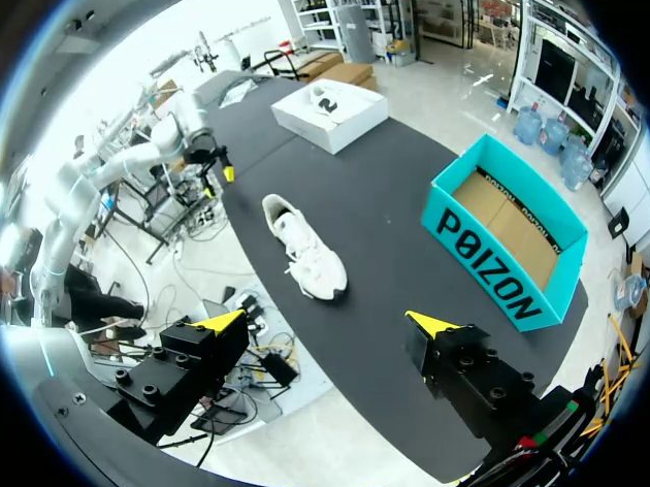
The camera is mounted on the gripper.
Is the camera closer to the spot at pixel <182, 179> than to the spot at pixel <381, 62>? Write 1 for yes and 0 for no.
1
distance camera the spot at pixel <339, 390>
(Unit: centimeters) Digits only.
40
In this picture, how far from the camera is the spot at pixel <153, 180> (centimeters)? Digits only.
163
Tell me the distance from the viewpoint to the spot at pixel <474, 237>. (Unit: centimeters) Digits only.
36
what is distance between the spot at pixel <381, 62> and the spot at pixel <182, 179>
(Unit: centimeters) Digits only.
344
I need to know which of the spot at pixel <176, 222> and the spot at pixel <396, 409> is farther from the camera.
spot at pixel <176, 222>
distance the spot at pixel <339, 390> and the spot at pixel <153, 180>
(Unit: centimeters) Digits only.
235
